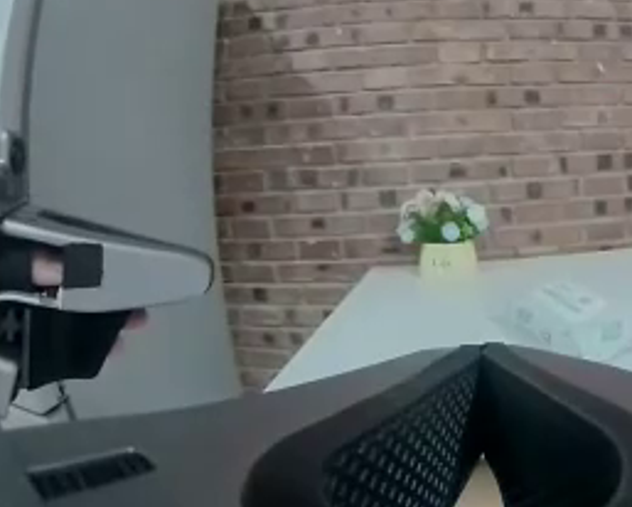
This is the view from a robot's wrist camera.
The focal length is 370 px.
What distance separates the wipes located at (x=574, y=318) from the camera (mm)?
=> Around 370 mm.
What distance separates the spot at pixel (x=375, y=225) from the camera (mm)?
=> Around 907 mm.
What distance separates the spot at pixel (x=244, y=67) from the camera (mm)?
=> Around 935 mm.
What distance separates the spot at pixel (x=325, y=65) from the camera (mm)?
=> Around 860 mm.
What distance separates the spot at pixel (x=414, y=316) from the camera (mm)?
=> Around 603 mm.
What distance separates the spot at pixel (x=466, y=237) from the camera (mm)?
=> Around 703 mm.
